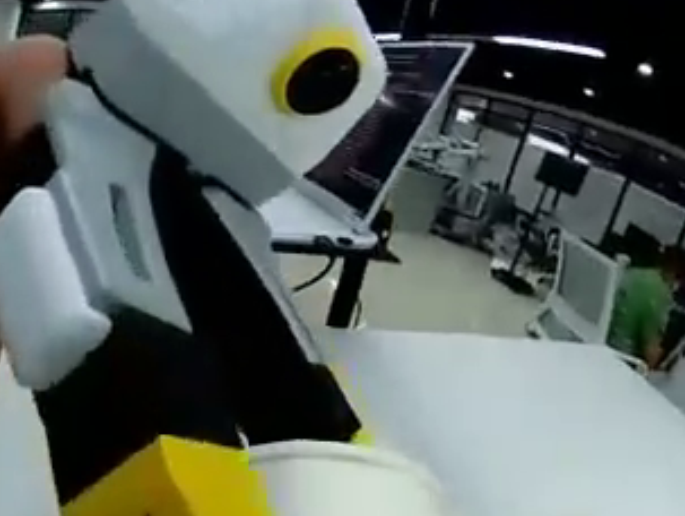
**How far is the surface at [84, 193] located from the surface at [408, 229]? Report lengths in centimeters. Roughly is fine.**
482 cm

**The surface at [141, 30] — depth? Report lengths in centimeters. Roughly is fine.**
9 cm

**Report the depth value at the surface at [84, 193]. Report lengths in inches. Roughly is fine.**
3 in

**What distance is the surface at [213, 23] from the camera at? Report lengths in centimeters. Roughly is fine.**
10 cm

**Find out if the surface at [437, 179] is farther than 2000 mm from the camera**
yep

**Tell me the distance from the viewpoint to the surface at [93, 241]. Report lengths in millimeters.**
69 mm

